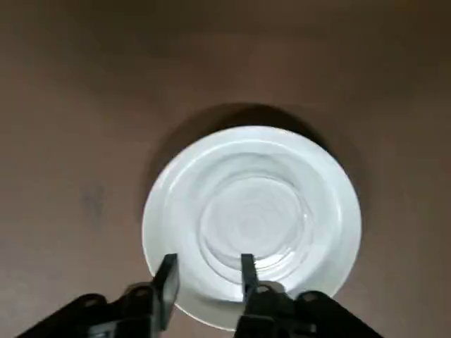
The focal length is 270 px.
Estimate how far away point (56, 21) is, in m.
0.211
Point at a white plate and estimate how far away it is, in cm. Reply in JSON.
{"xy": [261, 191], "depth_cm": 23.8}
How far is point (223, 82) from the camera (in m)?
0.224
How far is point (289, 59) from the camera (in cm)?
22.2
